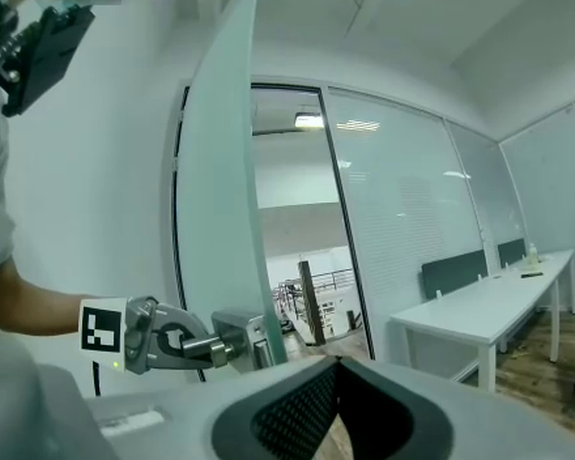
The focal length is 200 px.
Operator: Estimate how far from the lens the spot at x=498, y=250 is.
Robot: 106.1 cm
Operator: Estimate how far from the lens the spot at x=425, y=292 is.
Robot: 91.8 cm
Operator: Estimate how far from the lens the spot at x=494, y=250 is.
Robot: 107.2 cm
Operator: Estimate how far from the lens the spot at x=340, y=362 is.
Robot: 9.1 cm
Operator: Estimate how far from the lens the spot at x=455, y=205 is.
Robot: 113.1 cm
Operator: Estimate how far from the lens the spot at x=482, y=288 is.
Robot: 77.9 cm
